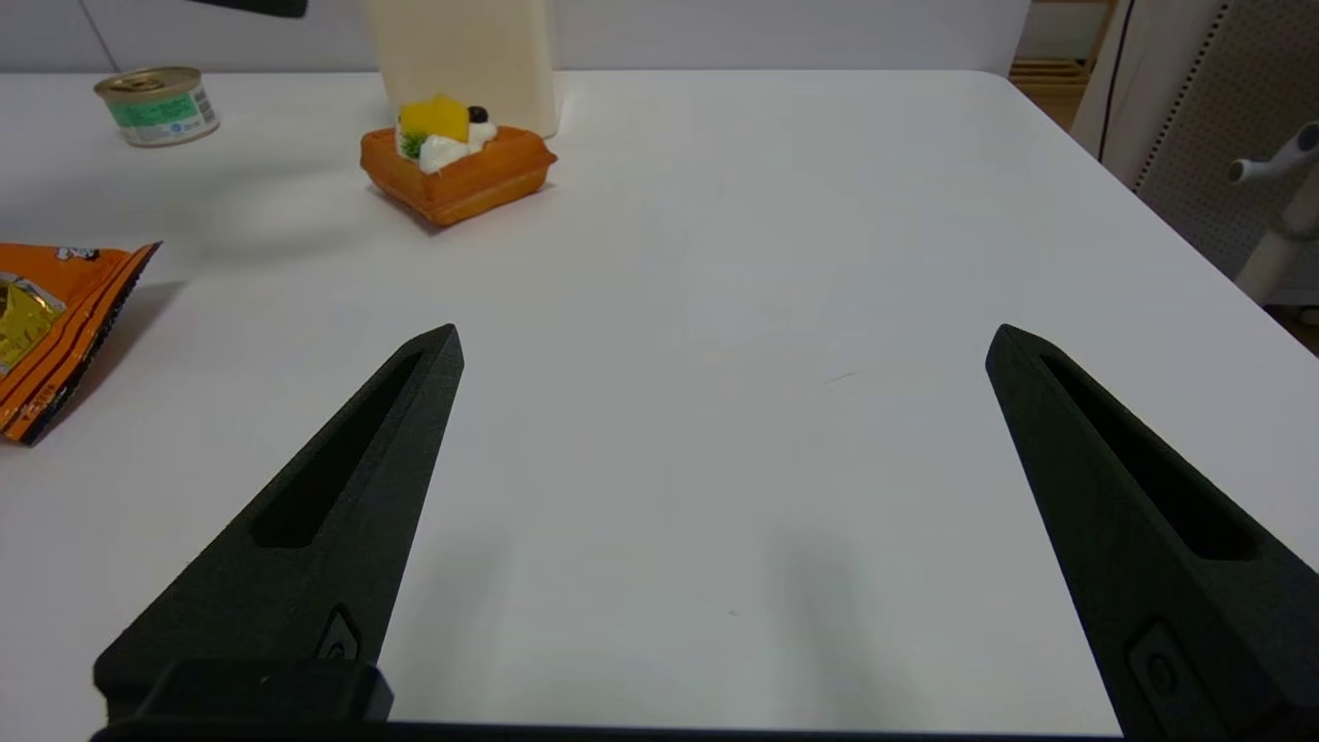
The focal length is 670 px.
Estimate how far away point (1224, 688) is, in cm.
7.4
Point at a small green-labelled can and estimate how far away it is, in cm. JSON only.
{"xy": [158, 104], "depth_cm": 45.3}
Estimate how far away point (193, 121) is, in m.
0.473
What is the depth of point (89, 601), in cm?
21.2
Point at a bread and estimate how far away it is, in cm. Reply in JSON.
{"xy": [459, 170], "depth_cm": 37.0}
